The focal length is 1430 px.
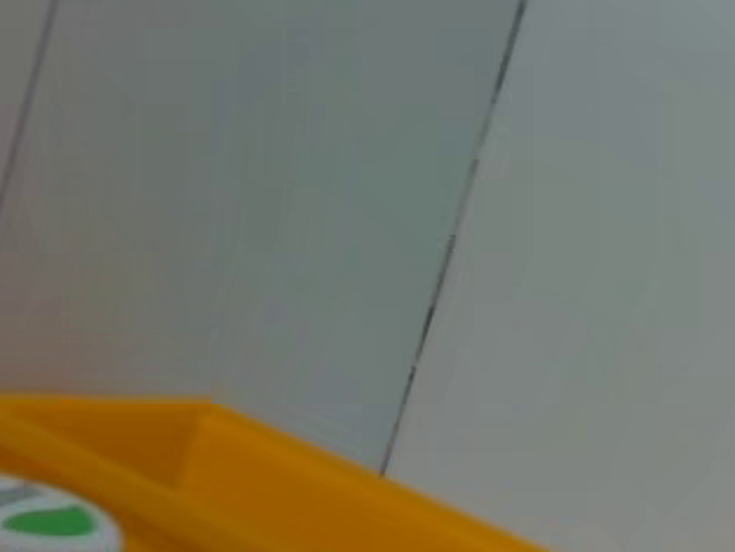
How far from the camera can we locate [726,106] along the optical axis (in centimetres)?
82.5

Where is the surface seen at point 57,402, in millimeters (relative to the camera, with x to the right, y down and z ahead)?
(-116, 47, 536)

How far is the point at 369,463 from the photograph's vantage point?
885 millimetres

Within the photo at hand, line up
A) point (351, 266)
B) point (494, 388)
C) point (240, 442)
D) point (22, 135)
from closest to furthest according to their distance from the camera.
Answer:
point (22, 135) → point (240, 442) → point (351, 266) → point (494, 388)

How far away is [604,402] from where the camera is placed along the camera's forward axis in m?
0.850

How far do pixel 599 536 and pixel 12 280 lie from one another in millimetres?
436

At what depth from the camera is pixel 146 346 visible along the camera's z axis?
63.5 centimetres

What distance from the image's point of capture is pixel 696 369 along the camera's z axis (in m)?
0.829

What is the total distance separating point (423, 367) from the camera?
89.7 centimetres

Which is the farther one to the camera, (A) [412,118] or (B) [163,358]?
(A) [412,118]

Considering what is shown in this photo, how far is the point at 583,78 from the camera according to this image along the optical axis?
86.0cm

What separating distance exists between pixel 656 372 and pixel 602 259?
2.87 inches

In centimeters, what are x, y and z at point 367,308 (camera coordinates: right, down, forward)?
(0.0, 1.9, 81.6)

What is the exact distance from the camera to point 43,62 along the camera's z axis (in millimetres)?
523

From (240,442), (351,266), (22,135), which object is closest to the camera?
(22,135)

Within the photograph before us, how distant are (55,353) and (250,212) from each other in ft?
0.439

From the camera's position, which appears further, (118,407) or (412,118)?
(412,118)

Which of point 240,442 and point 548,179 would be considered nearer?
point 240,442

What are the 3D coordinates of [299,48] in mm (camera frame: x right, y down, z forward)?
(-32, -108, 670)

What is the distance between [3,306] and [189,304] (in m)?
0.123

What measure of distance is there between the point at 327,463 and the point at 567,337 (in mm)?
312

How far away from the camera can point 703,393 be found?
82.7 cm

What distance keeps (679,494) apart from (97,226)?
1.346 ft
